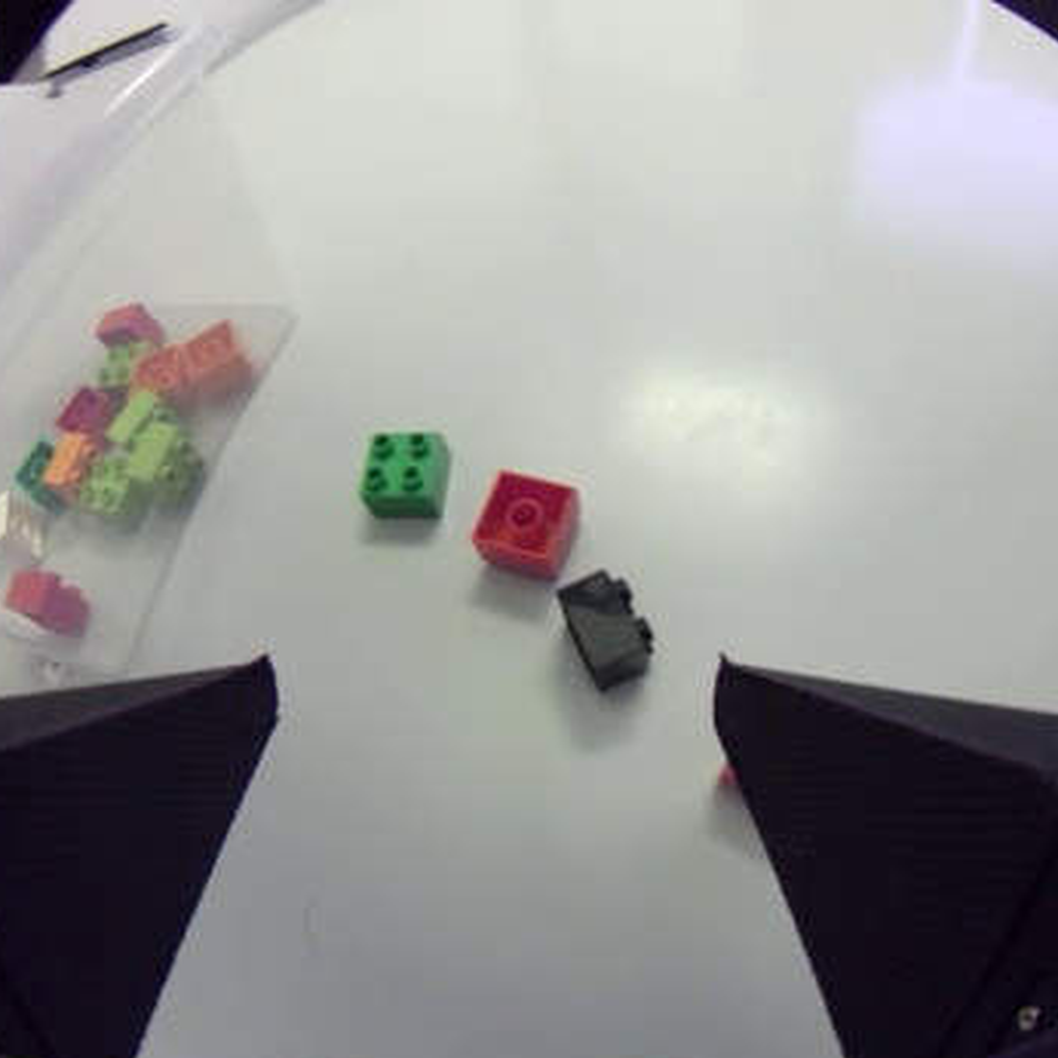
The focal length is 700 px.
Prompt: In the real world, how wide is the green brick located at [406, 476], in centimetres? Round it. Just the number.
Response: 4

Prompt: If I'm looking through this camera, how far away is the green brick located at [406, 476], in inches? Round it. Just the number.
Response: 11

